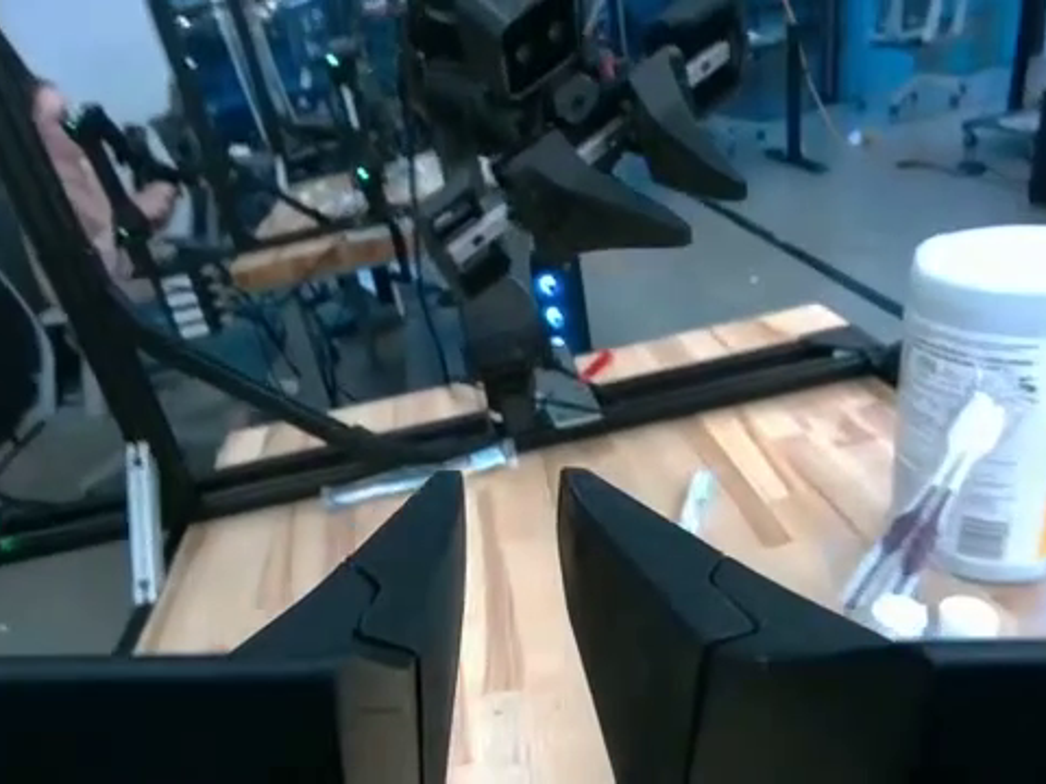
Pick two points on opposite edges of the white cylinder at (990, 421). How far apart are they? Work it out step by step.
Real size ≈ 22.6 cm
Endpoints: (957, 573), (1034, 227)
Size in the image = √((1034 − 957)² + (573 − 227)²) = 354 px
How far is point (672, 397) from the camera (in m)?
0.728
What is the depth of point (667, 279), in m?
3.257
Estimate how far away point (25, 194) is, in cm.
57.2
